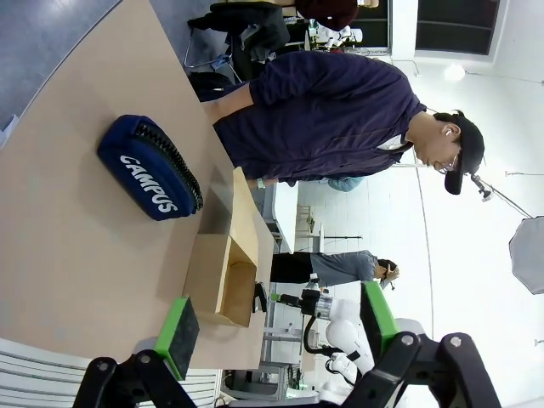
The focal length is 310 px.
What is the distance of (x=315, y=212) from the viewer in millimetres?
5101

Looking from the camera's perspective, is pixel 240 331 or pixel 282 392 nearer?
pixel 240 331

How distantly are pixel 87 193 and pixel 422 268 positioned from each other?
4.655m

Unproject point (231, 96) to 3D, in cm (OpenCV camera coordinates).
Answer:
(-12.8, -33.9, 88.1)

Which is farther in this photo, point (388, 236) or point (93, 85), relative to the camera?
point (388, 236)

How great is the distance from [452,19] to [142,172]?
5437mm

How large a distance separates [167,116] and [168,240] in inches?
9.87

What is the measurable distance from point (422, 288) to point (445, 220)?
1189mm

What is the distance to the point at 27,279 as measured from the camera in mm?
275

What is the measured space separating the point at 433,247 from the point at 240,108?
4343 millimetres

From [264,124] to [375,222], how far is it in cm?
419.8

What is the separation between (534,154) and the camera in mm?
3633

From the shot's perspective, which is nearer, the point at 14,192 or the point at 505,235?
the point at 14,192

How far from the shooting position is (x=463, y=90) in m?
4.487

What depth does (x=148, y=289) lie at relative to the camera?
522 mm

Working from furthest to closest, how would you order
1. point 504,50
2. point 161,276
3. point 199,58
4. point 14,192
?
point 504,50 → point 199,58 → point 161,276 → point 14,192

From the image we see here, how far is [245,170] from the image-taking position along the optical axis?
103.0cm

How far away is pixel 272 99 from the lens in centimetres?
84.7

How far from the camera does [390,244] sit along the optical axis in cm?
450.7

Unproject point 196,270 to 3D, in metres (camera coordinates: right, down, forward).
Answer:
(-0.173, 0.138, 0.666)

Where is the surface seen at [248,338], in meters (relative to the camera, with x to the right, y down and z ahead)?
(-0.094, 0.479, 1.067)

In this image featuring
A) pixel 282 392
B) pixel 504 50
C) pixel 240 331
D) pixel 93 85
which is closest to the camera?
pixel 93 85

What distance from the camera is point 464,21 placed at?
3.701 meters
